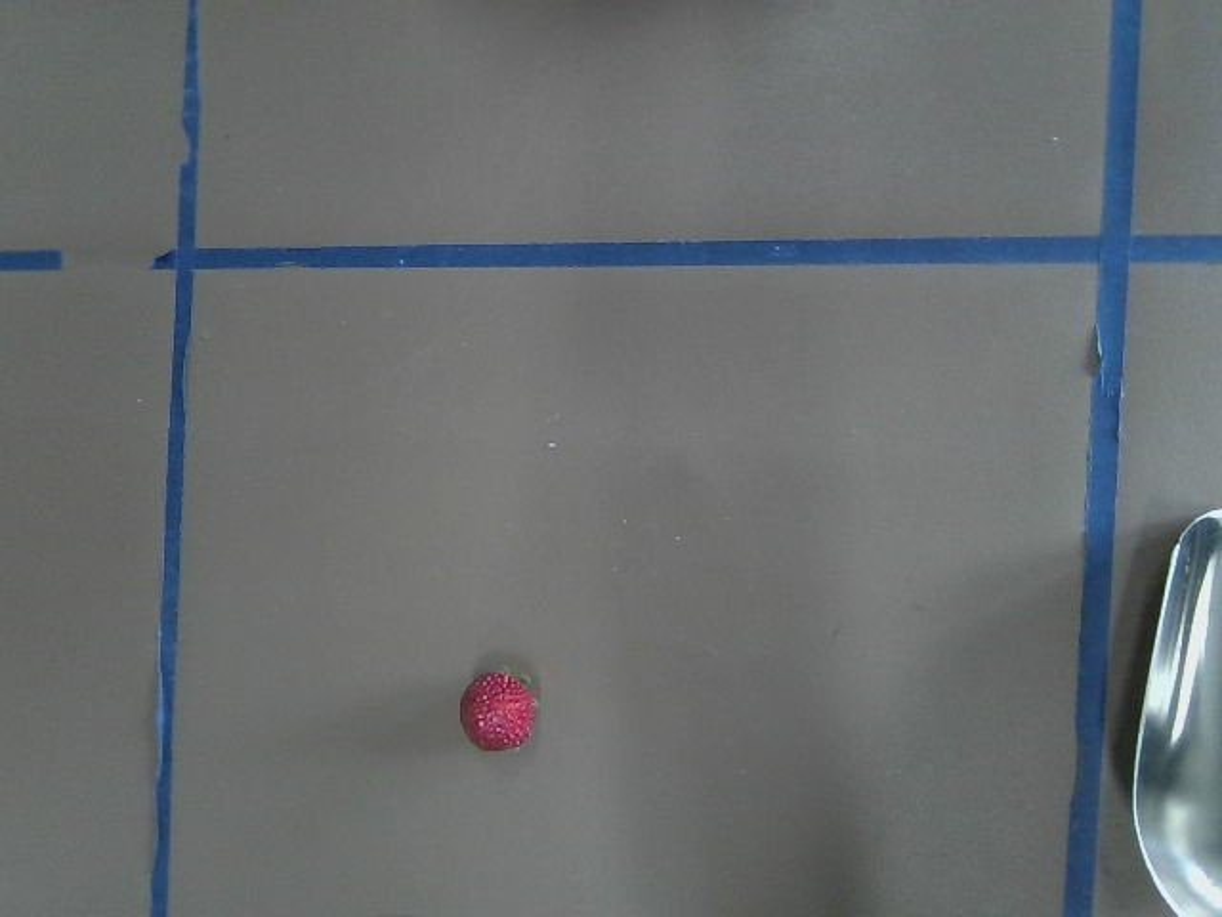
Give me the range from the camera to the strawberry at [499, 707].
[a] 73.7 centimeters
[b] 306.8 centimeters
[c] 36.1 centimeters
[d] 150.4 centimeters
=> [c]
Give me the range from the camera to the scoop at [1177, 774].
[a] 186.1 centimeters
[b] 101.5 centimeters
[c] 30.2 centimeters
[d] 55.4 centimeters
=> [c]
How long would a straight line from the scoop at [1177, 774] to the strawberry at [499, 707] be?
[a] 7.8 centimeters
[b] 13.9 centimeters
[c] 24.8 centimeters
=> [c]
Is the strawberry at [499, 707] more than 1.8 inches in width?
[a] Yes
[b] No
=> [b]
